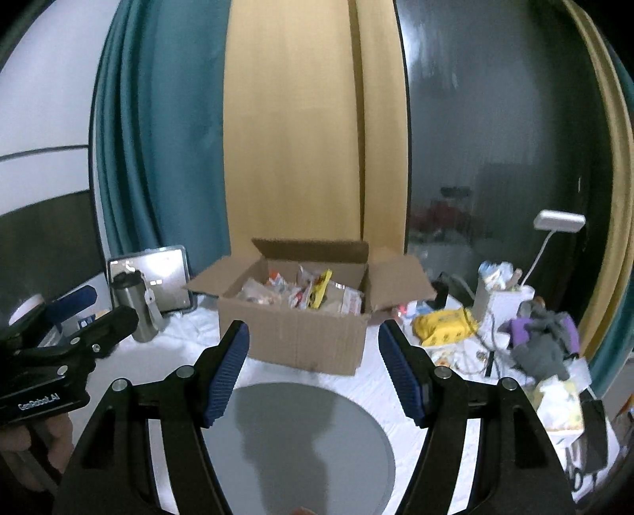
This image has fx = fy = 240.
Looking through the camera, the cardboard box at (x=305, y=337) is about 0.39 m away.
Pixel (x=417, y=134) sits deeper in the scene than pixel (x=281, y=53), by 0.16 m.
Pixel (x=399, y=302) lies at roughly 0.37 m from the camera.
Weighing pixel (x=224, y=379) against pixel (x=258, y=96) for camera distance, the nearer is pixel (x=224, y=379).
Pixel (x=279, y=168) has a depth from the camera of 0.52 m.
